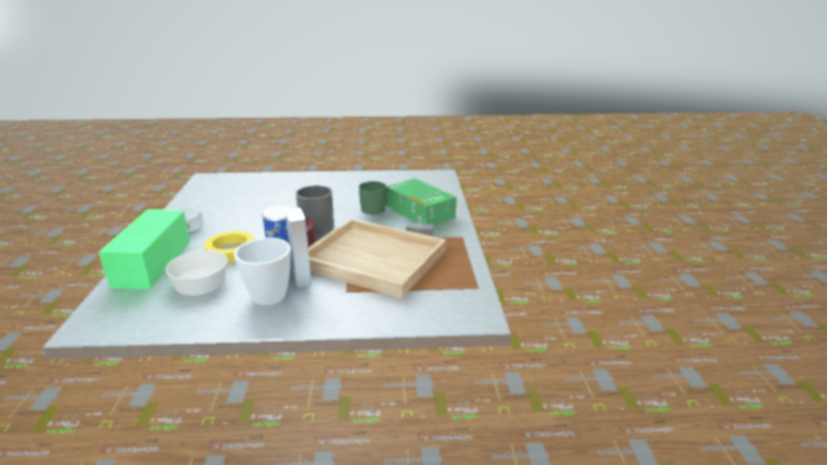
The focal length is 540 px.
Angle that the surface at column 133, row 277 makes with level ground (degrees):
90°
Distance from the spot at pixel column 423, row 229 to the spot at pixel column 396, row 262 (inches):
6 inches
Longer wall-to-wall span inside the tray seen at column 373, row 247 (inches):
9 inches
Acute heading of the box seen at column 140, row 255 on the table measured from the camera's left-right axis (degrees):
88°
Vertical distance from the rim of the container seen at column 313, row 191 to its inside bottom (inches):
3 inches
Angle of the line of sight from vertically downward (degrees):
63°
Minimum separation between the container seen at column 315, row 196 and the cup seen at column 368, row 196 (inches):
3 inches
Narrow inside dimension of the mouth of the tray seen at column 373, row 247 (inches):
8 inches
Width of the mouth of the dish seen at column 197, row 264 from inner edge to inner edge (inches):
4 inches
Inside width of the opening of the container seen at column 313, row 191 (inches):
3 inches
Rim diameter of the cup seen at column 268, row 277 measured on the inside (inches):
4 inches
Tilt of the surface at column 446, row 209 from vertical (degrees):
0°
